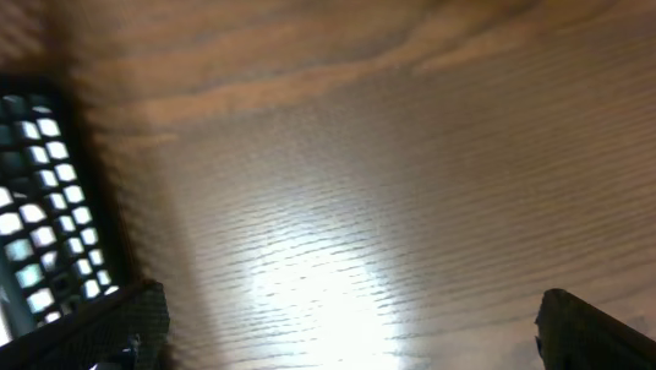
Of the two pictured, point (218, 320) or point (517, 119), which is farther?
point (218, 320)

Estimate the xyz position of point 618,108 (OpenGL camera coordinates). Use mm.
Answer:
(161, 42, -208)

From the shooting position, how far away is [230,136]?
0.231 metres

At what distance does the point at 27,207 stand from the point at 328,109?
15.3 centimetres

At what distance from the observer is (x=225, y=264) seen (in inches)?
9.94

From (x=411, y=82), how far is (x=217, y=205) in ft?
0.440

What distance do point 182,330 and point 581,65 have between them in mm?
288

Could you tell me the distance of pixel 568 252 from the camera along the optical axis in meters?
0.232

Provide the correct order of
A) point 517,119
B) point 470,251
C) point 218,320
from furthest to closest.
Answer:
point 218,320
point 470,251
point 517,119

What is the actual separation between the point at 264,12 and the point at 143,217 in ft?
0.464

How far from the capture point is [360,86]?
0.217m

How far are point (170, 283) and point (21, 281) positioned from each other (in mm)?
88

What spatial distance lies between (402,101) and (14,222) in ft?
0.637

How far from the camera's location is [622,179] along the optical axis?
0.714 ft

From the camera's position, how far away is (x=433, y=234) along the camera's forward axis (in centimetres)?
23.6

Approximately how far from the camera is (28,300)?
0.182m

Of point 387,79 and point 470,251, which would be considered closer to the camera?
point 387,79

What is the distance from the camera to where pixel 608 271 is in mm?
233

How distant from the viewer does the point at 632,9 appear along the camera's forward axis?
19.4cm

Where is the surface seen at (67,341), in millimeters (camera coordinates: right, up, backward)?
(-45, -27, -72)

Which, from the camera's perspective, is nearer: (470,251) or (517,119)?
(517,119)

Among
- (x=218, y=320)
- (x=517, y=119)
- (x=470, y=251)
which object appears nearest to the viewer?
(x=517, y=119)

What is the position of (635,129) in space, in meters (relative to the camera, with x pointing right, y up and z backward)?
(0.172, 0.031, -0.210)
